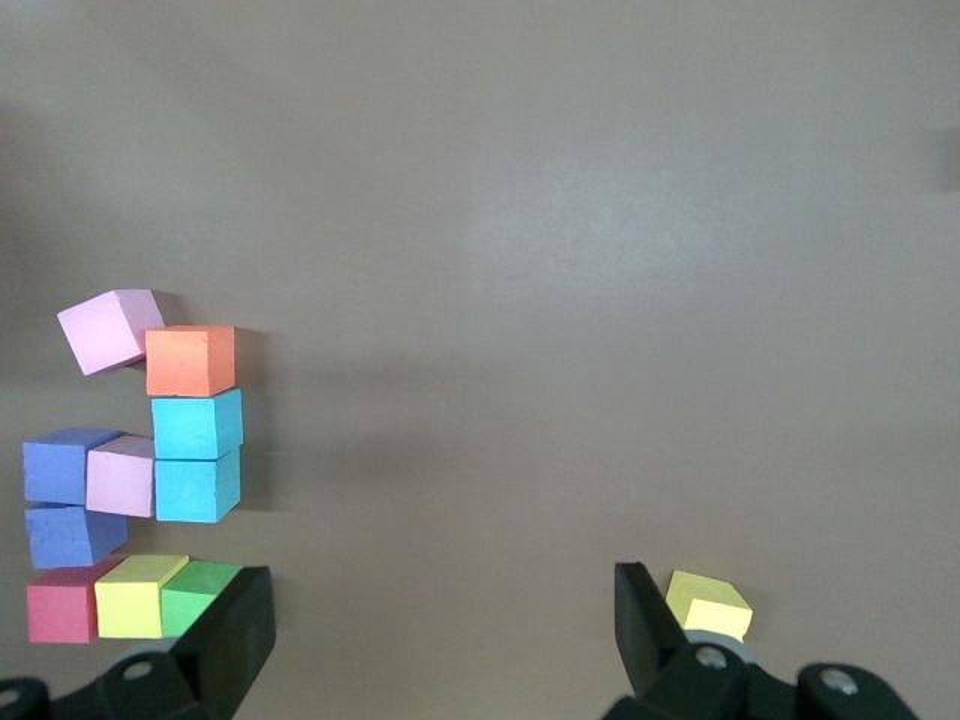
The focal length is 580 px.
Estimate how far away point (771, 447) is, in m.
0.605
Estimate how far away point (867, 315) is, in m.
0.586
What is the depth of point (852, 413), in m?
0.599
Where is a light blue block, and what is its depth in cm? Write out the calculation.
Position in the image: (195, 428)
Endpoints: (196, 397), (200, 460)
Size in pixels = sqrt((200 - 196)**2 + (460 - 397)**2) = 63 px
Real size ~ 6.1 cm
Distance from the camera = focal length * real size / size in pixels = 580 * 6.1 / 63 = 56.2 cm
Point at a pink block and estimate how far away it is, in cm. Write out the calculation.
Position in the image: (105, 329)
Endpoints: (100, 294), (129, 363)
Size in pixels = sqrt((129 - 100)**2 + (363 - 294)**2) = 75 px
Real size ~ 6.7 cm
Distance from the camera = focal length * real size / size in pixels = 580 * 6.7 / 75 = 51.8 cm
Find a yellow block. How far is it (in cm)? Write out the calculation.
Position in the image: (128, 591)
Endpoints: (141, 555), (141, 638)
Size in pixels = 638 - 555 = 83 px
Real size ~ 8.3 cm
Distance from the camera = focal length * real size / size in pixels = 580 * 8.3 / 83 = 58.0 cm
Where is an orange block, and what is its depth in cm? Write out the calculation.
Position in the image: (191, 359)
Endpoints: (190, 326), (190, 396)
Size in pixels = 396 - 326 = 70 px
Real size ~ 6.6 cm
Distance from the camera = focal length * real size / size in pixels = 580 * 6.6 / 70 = 54.7 cm
